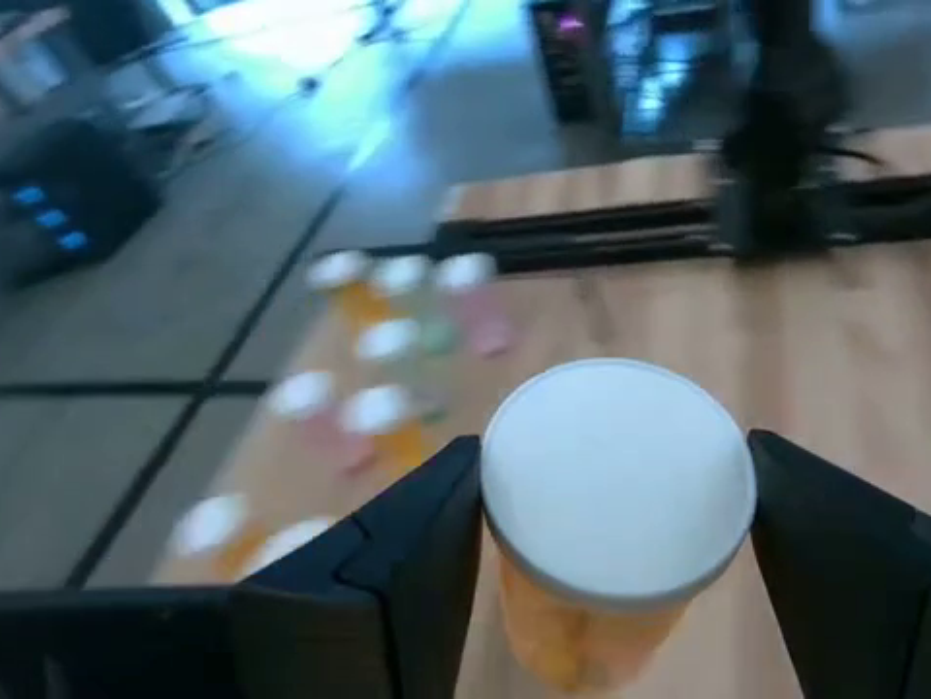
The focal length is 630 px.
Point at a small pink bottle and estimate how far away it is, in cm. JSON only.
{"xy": [470, 270], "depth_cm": 35.1}
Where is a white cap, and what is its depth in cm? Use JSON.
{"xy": [615, 457], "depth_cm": 10.0}
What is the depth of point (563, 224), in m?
0.688
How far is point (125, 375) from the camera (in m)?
2.217
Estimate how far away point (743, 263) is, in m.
0.597
